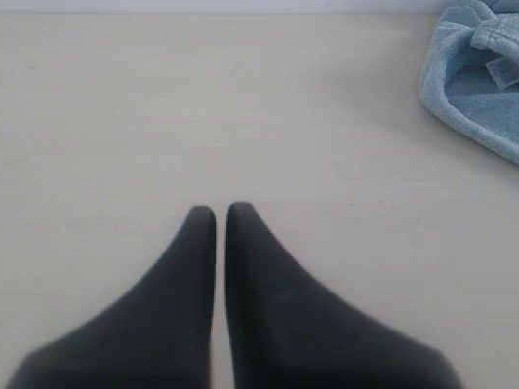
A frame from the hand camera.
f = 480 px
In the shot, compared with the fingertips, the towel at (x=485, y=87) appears higher.
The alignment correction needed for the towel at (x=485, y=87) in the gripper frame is 253 millimetres right and 50 millimetres down.
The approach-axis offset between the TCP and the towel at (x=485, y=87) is 351 millimetres.
